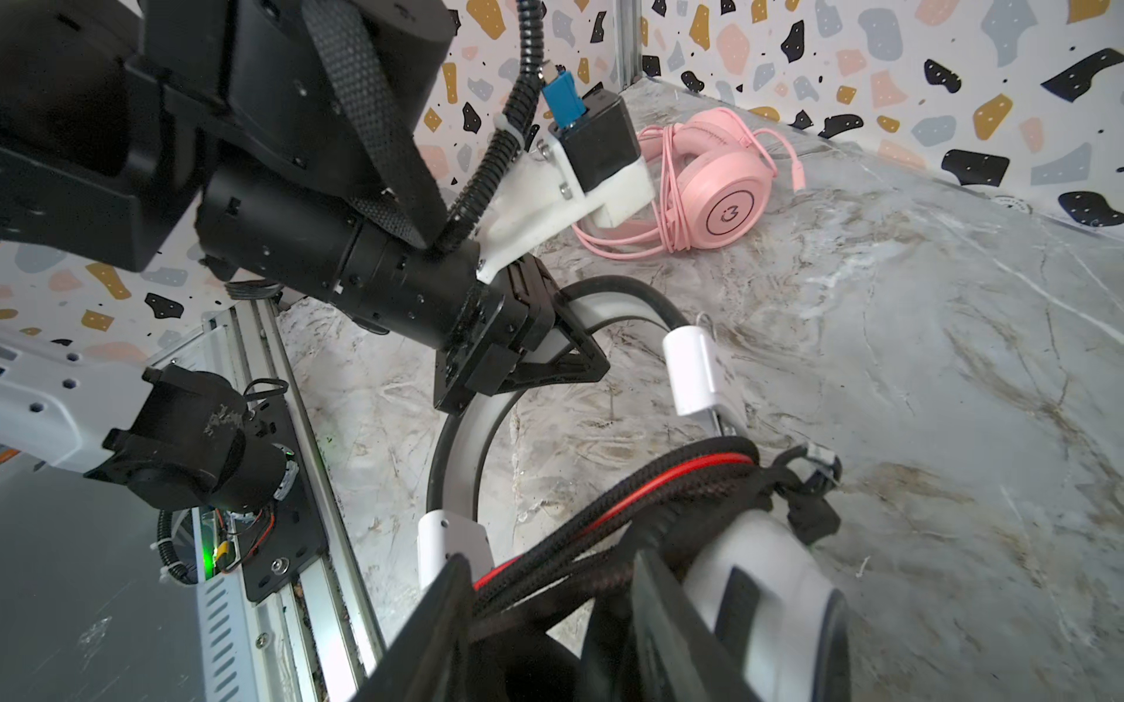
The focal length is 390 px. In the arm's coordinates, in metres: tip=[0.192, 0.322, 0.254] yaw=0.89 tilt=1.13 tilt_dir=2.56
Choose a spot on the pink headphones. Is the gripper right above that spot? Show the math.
Pink headphones: pixel (712, 200)
Going straight down, the gripper lands at: (617, 636)
Gap right in the image ≈ 0.134 m
Gap up in the image ≈ 0.325 m
Image right, in the arm's axes = (cos(yaw), sin(yaw)) = (cos(0.89), sin(0.89)) = (0.629, 0.777)
Image up, in the arm's axes = (-sin(yaw), cos(yaw)) = (-0.777, 0.629)
Move = gap right × image right + gap up × image up = 0.134 × (0.629, 0.777) + 0.325 × (-0.777, 0.629) = (-0.168, 0.309) m
Goal = tip + move = (0.192, 0.322) + (-0.168, 0.309) = (0.024, 0.631) m
Distance to move = √((-0.168)² + 0.309²) = 0.352 m
Lined up (within 0.02 m)? 0.352 ≥ 0.02, so no
